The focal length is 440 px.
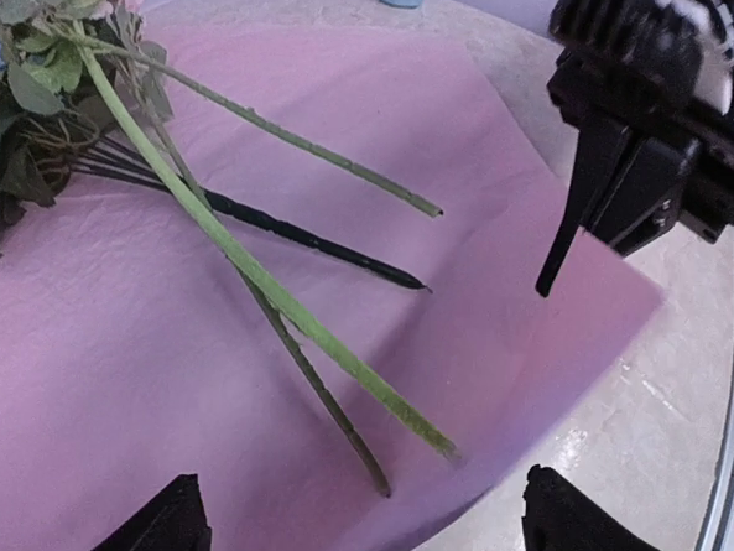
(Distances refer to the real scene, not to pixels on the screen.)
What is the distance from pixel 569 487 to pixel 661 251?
27.3 centimetres

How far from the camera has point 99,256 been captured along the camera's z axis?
0.221 metres

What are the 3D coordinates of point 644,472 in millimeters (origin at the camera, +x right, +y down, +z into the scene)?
(145, 102, 180)

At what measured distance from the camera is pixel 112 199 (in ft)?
0.813

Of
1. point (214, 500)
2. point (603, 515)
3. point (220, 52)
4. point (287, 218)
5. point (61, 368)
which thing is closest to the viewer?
point (603, 515)

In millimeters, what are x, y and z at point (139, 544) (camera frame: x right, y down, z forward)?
(-41, 49, 62)

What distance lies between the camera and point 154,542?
0.218 ft

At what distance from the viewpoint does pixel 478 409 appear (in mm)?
196

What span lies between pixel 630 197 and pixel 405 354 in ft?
0.408

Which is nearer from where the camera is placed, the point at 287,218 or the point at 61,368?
the point at 61,368

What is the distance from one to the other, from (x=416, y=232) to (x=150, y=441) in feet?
0.598

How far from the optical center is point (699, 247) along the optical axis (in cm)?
28.8

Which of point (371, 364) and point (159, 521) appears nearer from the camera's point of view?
point (159, 521)

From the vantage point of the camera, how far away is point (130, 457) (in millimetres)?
162

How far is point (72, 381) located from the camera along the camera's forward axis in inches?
6.98

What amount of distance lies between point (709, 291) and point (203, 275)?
1.146 feet

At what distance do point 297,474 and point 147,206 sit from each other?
0.601 ft

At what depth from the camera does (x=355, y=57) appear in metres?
0.383

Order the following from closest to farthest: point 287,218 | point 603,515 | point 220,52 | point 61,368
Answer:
point 603,515 → point 61,368 → point 287,218 → point 220,52

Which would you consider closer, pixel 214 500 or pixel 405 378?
pixel 214 500

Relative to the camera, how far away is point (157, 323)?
0.202 m

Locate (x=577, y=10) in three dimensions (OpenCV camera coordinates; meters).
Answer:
(0.053, -0.066, 0.087)

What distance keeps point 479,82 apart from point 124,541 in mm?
424
